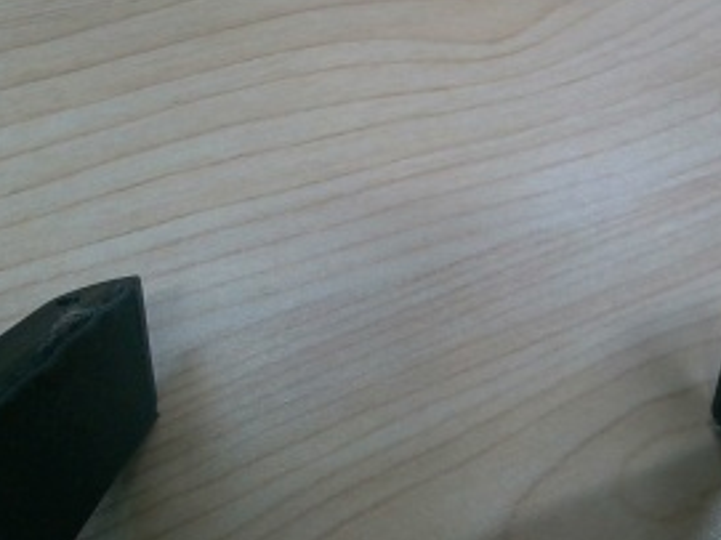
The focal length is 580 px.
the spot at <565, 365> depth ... 10.6 centimetres
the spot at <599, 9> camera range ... 13.4 centimetres
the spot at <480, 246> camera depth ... 11.2 centimetres
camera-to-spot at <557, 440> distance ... 10.3 centimetres
